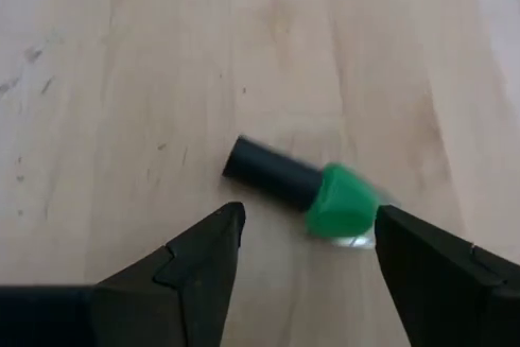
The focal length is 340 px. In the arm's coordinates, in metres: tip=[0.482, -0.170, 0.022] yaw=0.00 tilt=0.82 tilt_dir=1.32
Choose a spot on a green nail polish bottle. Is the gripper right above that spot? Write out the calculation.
Green nail polish bottle: pixel (340, 203)
Going straight down, the gripper lands at: (290, 227)
Error right in the image ≈ 0.013 m
Error up in the image ≈ 0.006 m
Image right, in the arm's axes = (cos(yaw), sin(yaw)) = (cos(0.00), sin(0.00)) = (1.000, 0.000)
Image up, in the arm's axes = (-sin(yaw), cos(yaw)) = (0.000, 1.000)
Move = error right × image right + error up × image up = 0.013 × (1.000, 0.000) + 0.006 × (0.000, 1.000) = (0.013, 0.006) m
Target = tip + move = (0.482, -0.170) + (0.013, 0.006) = (0.495, -0.164) m
Distance to move = √(0.013² + 0.006²) = 0.014 m
Lined up (within 0.02 m)? 0.014 < 0.02, so yes
